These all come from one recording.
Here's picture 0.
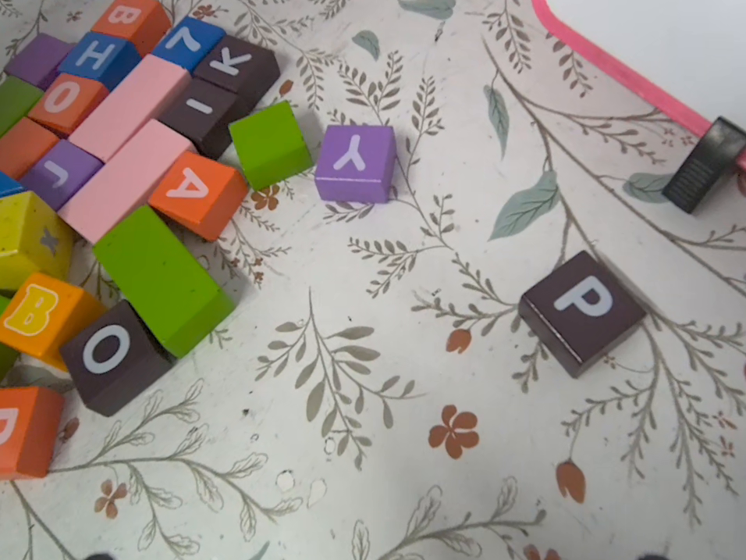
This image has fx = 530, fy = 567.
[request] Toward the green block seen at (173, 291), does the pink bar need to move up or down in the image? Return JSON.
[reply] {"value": "down"}
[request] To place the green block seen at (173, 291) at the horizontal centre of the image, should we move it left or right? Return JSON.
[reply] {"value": "right"}
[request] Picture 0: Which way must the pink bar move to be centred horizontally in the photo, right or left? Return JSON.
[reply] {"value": "right"}
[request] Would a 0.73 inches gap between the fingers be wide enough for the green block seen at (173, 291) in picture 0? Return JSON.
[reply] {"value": false}
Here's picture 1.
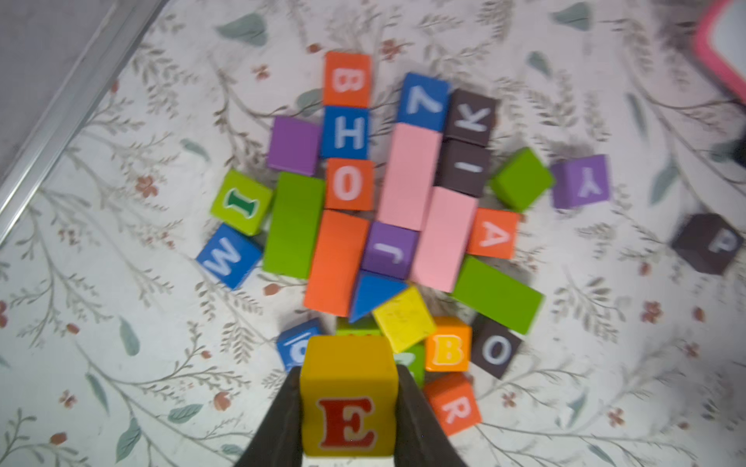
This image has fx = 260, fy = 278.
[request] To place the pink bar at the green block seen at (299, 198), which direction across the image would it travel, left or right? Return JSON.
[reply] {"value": "left"}
